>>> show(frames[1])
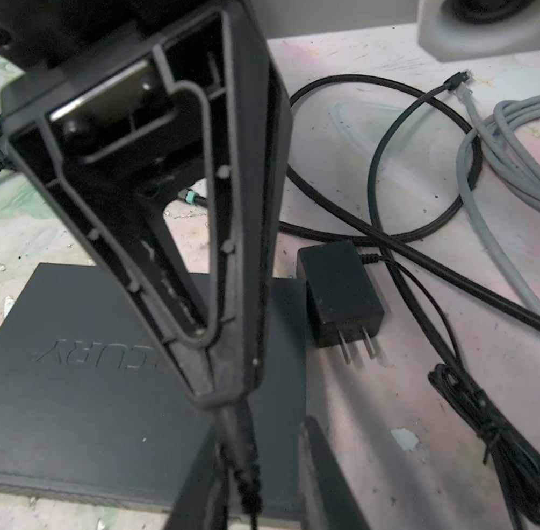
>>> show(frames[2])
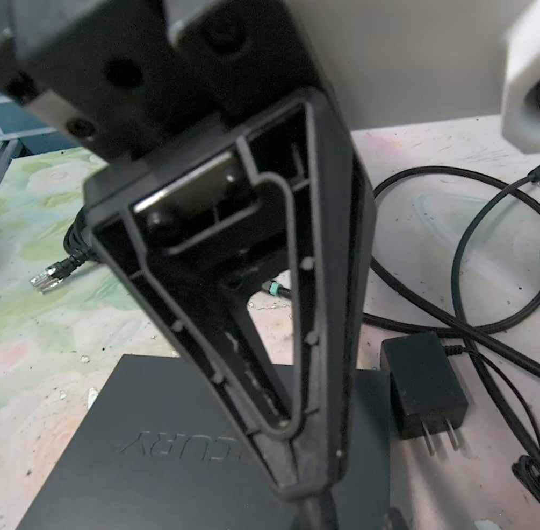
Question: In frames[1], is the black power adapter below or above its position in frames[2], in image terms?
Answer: above

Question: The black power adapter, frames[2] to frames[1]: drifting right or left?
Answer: left

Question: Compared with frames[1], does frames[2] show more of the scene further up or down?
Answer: up

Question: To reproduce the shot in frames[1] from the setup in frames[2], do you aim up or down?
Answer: down

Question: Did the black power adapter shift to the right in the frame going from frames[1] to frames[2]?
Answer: yes

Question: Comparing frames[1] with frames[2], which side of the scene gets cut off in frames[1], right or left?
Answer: left

